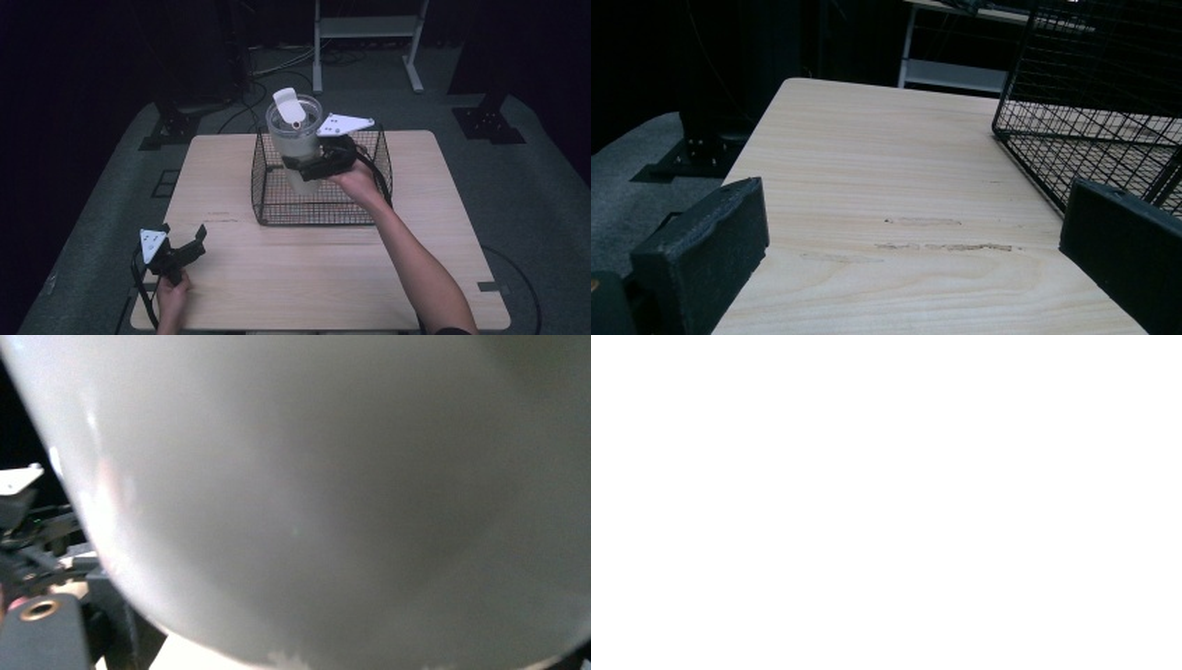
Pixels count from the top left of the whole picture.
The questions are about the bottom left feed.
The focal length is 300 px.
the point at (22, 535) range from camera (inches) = 11.6
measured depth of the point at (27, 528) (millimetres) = 305
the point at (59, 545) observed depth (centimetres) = 32.5
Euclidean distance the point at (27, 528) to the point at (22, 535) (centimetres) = 1.3
